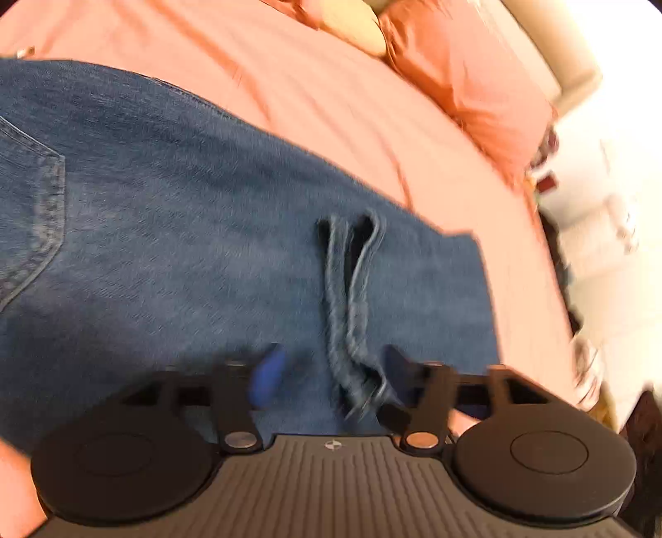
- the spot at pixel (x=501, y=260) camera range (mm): 520
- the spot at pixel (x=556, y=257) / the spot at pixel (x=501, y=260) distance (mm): 545
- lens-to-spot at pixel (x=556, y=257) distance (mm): 833
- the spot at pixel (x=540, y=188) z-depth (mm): 1086
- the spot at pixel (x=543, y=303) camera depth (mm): 643
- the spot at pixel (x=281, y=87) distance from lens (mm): 312
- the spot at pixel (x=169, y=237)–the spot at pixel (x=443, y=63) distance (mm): 727
